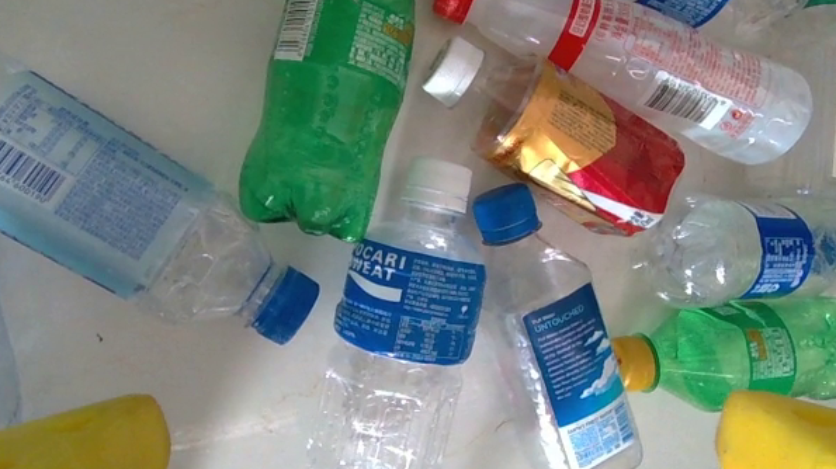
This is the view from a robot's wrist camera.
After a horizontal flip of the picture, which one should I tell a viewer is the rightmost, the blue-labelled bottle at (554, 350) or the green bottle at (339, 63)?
the green bottle
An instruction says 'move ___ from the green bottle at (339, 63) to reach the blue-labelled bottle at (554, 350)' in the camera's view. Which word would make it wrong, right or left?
left
